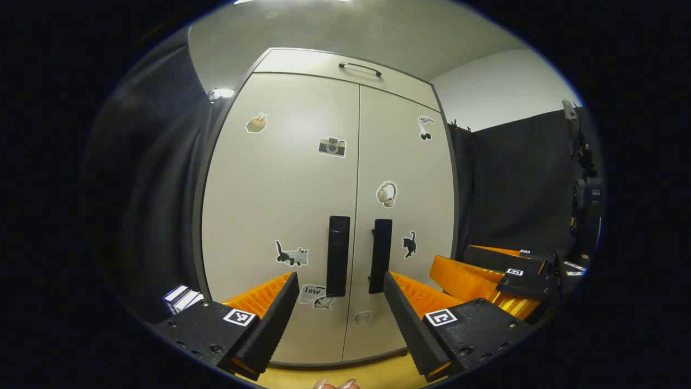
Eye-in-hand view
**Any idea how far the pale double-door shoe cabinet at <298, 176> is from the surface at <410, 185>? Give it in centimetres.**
21.4 cm.

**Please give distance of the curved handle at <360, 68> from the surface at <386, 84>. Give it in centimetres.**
9.0 cm.

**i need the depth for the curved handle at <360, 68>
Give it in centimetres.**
35.9 cm.

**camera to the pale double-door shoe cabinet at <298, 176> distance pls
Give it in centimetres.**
27.3 cm.

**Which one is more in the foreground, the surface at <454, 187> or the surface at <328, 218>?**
The surface at <328, 218>.

